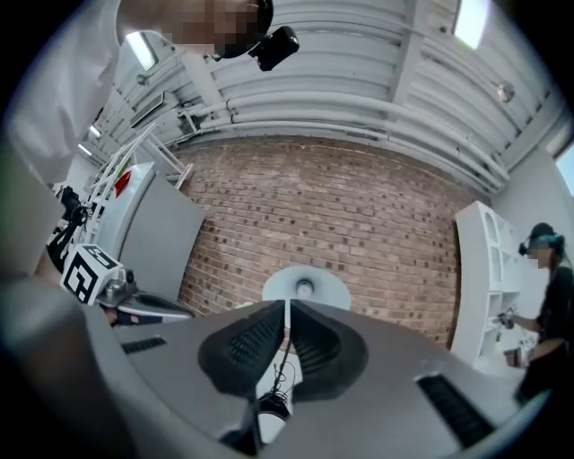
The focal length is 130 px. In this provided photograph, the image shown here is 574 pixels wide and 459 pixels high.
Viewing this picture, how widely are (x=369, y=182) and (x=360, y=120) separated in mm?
560

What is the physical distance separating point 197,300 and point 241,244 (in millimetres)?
539

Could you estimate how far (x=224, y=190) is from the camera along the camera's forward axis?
3.587 ft

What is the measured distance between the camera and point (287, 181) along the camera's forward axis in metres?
1.037

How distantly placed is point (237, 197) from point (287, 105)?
98.5cm

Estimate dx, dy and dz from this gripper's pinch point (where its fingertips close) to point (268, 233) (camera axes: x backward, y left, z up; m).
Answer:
(-0.806, 0.123, 0.034)

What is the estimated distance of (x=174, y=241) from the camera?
0.718 metres

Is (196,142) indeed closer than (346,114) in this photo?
No

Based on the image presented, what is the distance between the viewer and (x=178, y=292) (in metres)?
0.773

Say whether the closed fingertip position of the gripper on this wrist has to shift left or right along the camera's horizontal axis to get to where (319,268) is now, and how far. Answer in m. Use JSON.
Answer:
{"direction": "right", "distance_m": 0.202}

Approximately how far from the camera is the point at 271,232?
911 mm

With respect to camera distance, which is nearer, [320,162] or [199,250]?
[199,250]

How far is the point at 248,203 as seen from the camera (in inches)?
39.81

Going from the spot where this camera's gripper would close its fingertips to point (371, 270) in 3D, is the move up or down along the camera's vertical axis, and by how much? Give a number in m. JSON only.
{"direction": "down", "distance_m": 0.194}

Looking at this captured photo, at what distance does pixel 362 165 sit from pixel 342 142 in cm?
33.6

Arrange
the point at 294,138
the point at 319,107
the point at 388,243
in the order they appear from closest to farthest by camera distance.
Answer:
the point at 388,243 < the point at 319,107 < the point at 294,138

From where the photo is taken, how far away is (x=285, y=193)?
3.285 ft

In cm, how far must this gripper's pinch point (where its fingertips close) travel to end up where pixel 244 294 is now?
82.2

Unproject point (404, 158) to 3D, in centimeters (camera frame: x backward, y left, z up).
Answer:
(-100.8, -116.1, 72.6)

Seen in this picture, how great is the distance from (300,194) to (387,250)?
0.725 m

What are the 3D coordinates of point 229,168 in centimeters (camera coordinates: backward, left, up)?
(-118.5, 56.9, 60.9)

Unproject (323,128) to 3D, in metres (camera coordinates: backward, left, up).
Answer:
(-1.100, -0.342, 0.984)

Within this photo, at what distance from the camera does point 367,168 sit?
100.2cm

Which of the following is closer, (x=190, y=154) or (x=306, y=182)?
(x=306, y=182)

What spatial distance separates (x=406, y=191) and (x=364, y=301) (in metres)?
0.939

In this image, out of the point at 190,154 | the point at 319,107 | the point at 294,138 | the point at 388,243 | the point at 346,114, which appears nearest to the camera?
the point at 388,243

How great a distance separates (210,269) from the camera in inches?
34.54
